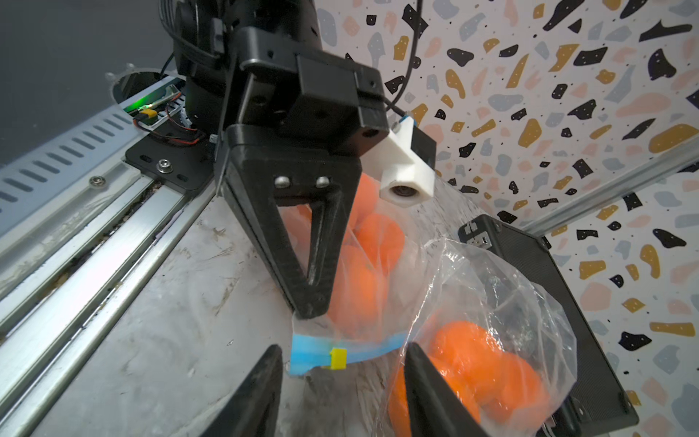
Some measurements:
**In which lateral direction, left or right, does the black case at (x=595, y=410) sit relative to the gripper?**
That's right.

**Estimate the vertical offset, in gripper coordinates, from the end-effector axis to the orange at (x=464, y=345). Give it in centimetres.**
It's 11.9cm down in the gripper's frame.

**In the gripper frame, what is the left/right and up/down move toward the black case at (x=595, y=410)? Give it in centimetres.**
You'd move 32.6cm right and 26.5cm down.

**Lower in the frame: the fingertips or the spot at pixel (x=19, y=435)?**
In the frame, the spot at pixel (x=19, y=435) appears lower than the fingertips.

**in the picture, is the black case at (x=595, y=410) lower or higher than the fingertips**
In the picture, the black case at (x=595, y=410) appears lower than the fingertips.

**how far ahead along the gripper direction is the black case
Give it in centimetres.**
Approximately 12.1cm.

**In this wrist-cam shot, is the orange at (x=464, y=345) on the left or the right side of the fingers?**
Looks like right.

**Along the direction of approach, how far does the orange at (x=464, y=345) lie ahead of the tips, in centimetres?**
Close to 9.7cm.

